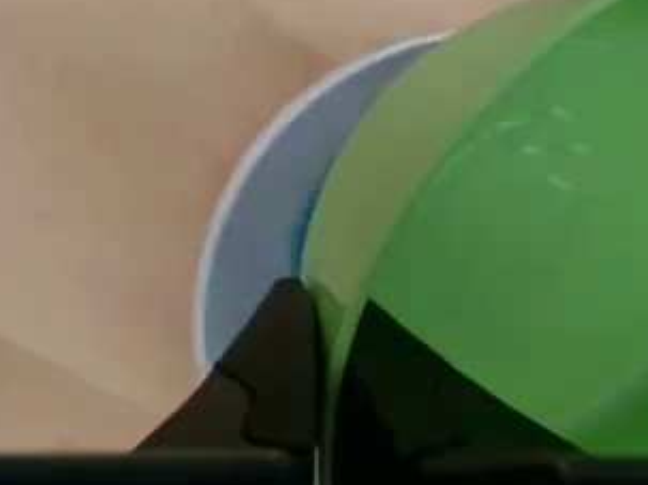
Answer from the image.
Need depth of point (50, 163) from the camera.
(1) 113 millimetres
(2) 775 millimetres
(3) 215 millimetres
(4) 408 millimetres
(3)
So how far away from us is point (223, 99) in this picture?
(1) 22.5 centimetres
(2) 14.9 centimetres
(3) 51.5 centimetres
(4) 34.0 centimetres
(1)
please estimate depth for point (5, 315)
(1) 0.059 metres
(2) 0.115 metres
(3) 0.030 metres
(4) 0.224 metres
(4)
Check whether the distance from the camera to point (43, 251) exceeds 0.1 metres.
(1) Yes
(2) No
(1)
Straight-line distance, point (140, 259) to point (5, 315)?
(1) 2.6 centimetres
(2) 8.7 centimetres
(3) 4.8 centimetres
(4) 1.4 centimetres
(3)
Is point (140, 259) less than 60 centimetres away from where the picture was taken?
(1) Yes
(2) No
(1)
